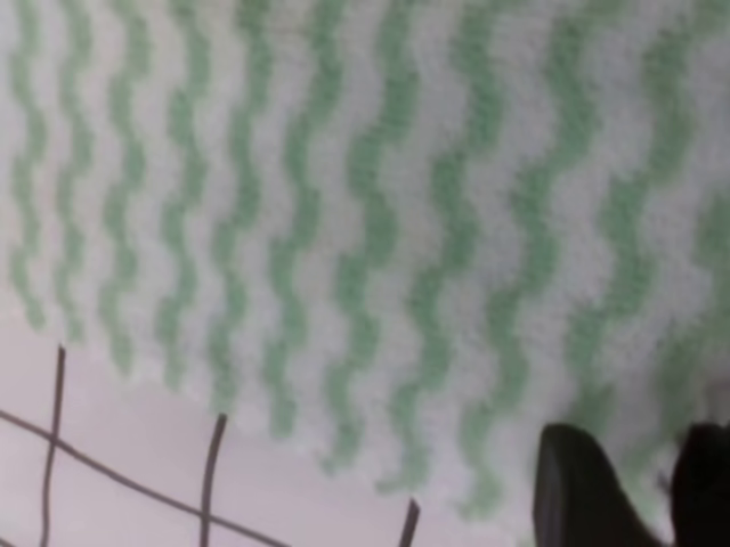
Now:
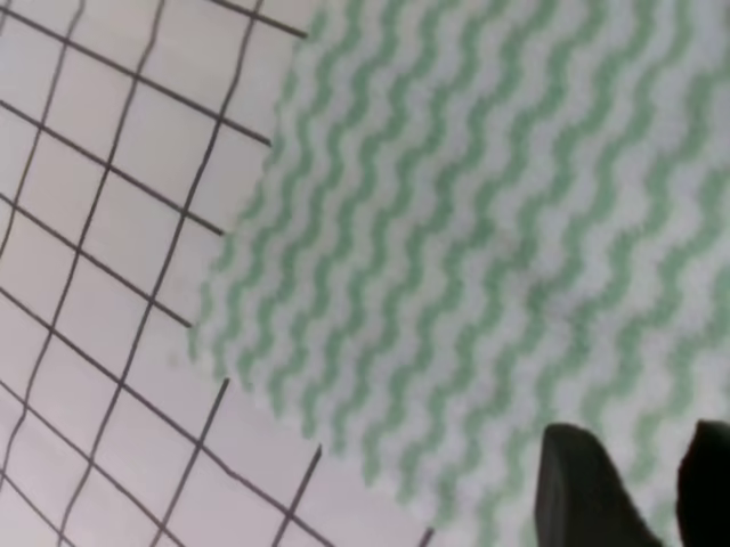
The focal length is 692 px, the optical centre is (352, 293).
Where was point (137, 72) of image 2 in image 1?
out of view
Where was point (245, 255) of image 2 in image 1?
out of view
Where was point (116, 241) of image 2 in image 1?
out of view
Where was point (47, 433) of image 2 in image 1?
out of view
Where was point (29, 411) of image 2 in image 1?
out of view
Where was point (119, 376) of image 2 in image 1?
out of view
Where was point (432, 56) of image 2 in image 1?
out of view
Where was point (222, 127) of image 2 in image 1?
out of view
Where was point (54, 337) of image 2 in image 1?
out of view
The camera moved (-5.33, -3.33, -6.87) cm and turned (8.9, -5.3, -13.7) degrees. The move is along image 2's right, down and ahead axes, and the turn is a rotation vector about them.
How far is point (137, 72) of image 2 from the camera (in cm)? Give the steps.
In image 1: out of view, so can't triangulate
Depth ≈ 29.3 cm
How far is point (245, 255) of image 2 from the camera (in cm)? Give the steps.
In image 1: out of view, so can't triangulate
Depth ≈ 27.0 cm
